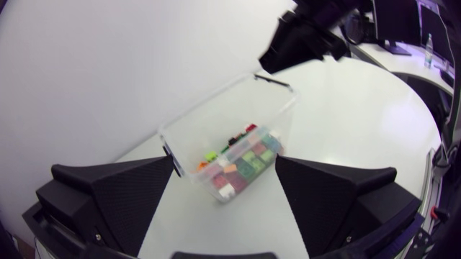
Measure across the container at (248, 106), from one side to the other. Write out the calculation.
Real size ~ 23.0 cm
Edges: (211, 94), (262, 172)
Apparent size = sqrt((262 - 211)**2 + (172 - 94)**2) = 93 px
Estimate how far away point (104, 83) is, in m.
0.464
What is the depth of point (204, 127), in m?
0.414
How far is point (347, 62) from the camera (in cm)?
68.7
